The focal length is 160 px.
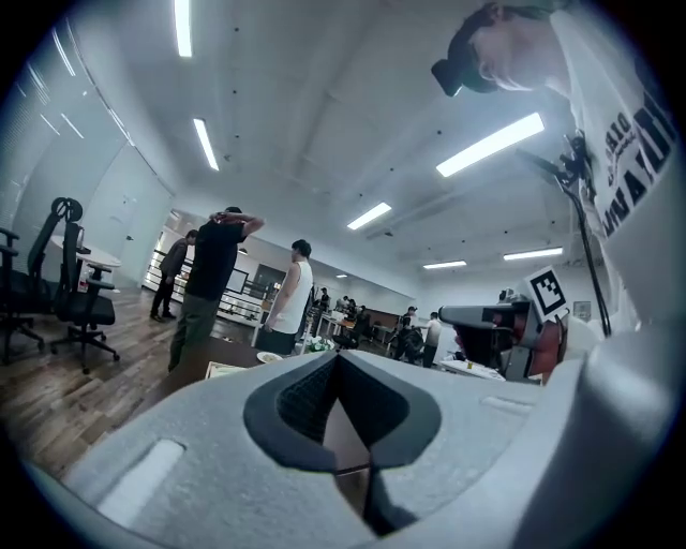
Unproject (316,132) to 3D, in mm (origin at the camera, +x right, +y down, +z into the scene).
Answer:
(-443, -2528, 2384)

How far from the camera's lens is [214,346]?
0.723 meters

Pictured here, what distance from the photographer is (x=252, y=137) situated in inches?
102.46

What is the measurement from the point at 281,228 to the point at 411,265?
478.8cm

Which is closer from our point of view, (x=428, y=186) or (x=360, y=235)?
(x=428, y=186)

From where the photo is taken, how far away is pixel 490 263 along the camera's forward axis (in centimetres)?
388.6

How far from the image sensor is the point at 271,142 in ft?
8.862

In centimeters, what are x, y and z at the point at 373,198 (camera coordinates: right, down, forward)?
(76.1, -173.2, 360.6)

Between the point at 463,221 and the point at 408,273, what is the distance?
124.27 inches

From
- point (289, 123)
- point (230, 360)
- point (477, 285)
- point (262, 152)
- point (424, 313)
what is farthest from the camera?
point (424, 313)

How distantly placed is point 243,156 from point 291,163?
127.2 cm

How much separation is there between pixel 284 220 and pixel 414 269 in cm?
501.0

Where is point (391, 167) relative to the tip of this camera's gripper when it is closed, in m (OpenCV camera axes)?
(0.936, -2.008, 2.553)

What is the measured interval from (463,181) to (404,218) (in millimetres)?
1642

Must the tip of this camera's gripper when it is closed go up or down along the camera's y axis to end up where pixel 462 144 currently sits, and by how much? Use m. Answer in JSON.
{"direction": "up", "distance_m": 1.973}

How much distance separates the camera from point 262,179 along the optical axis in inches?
154.55

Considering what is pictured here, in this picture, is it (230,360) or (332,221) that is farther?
(332,221)

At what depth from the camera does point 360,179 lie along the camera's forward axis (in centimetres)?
318.9

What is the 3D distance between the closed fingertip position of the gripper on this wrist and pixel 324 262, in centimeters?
454.1

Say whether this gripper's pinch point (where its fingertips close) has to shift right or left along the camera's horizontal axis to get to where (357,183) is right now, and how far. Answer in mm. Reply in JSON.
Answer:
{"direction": "right", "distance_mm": 350}

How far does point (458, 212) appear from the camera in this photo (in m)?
2.921

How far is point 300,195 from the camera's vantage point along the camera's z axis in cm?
433.6

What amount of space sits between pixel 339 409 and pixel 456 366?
2.162 metres

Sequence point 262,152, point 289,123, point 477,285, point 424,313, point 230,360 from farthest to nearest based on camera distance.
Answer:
point 424,313 > point 477,285 > point 262,152 > point 289,123 > point 230,360

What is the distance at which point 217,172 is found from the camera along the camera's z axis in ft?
11.071

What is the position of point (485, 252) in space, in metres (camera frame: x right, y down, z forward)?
(3.961, -0.541, 3.606)
